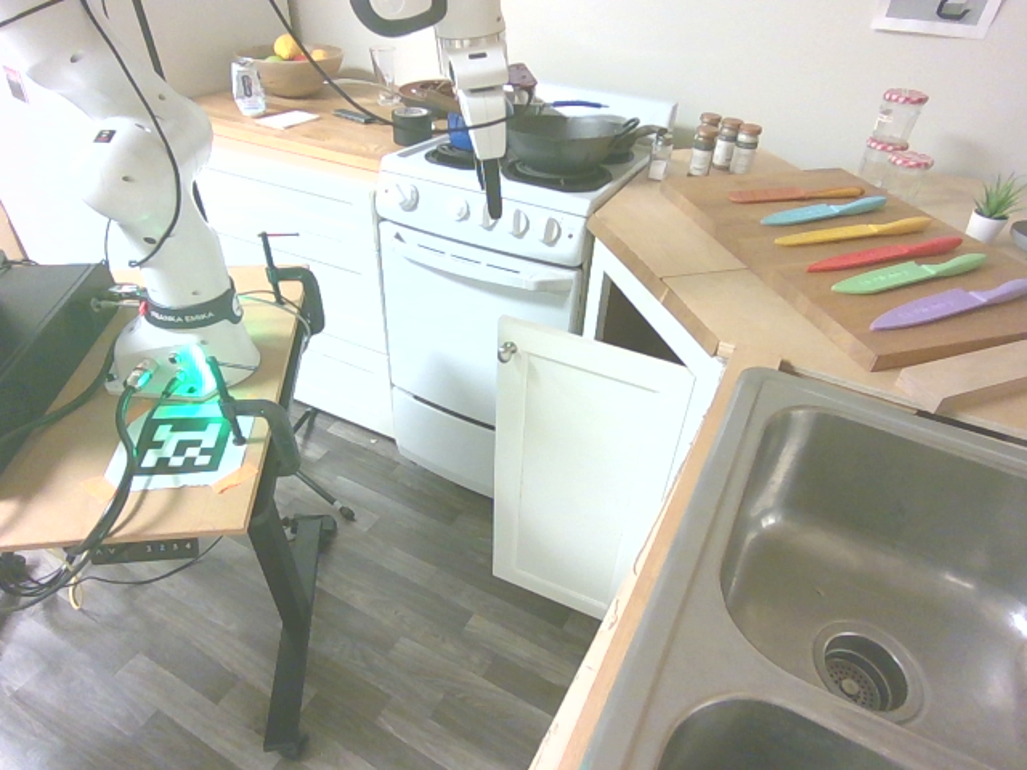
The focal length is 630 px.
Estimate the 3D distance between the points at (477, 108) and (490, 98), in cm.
1.9
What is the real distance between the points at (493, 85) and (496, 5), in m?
0.095
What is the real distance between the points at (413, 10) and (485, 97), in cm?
11.8
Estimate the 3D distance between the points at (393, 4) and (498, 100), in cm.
15.1
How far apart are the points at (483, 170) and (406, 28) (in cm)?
18.5
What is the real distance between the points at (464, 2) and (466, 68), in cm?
7.0
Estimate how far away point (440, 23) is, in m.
0.732
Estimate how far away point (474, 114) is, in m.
0.744
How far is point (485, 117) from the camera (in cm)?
74.7
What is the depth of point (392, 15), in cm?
70.5
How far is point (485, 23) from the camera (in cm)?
73.7
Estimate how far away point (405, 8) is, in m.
0.702
